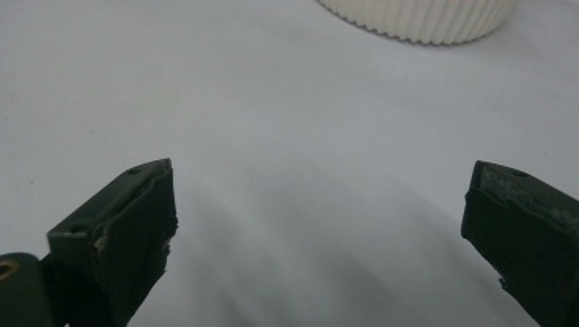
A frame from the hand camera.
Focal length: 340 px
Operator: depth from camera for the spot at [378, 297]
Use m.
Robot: About 0.12 m
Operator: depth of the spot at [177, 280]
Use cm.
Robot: About 12 cm
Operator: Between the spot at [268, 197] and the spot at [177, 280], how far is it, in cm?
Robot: About 5 cm
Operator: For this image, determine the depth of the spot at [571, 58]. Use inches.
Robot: About 8 in
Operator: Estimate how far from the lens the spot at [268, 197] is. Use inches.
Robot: About 6 in
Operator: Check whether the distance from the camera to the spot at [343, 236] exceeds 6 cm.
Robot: Yep
